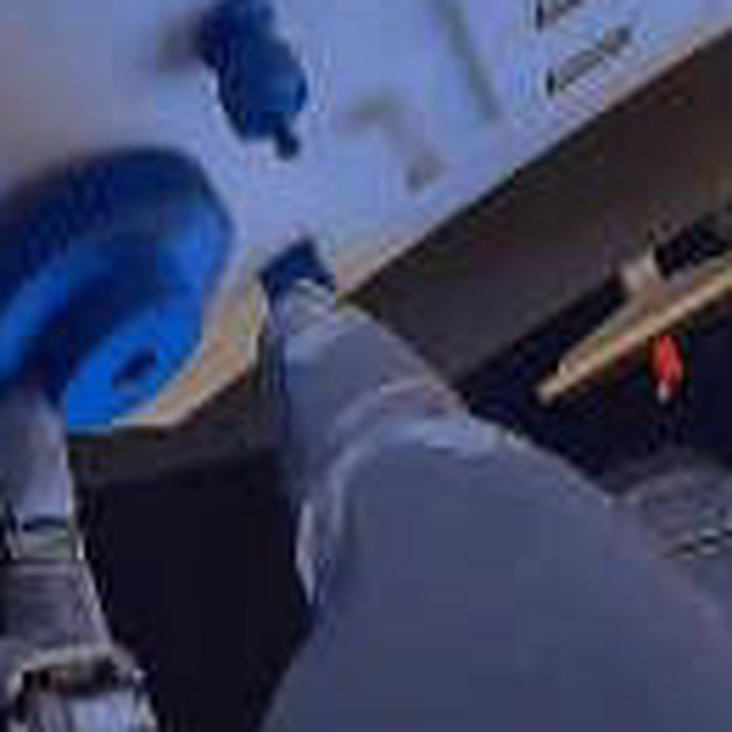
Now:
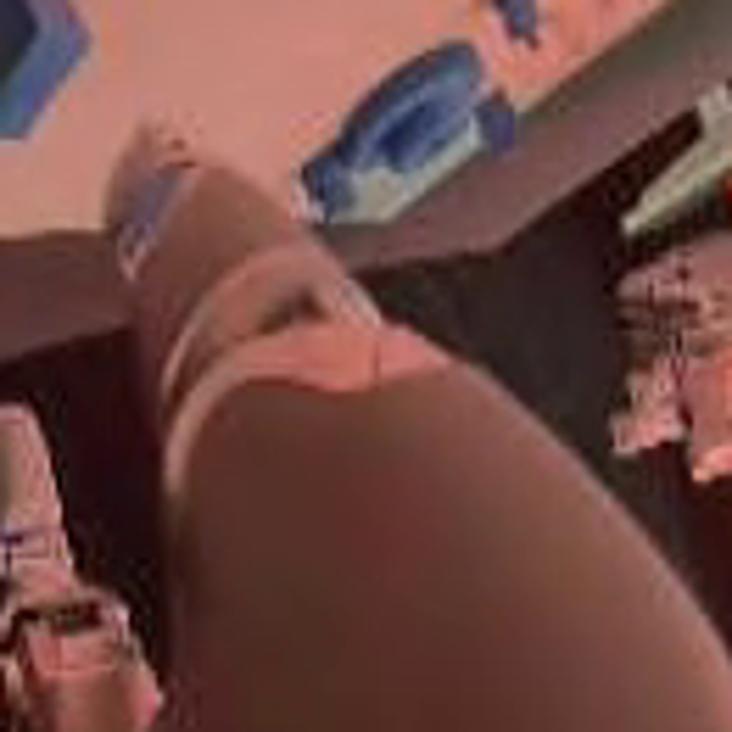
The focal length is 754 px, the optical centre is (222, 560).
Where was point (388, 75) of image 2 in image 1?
out of view
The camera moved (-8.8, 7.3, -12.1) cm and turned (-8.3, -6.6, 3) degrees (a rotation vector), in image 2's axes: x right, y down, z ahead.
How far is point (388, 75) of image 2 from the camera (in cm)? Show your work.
In image 1: out of view, so can't triangulate
Estimated depth ≈ 24.2 cm
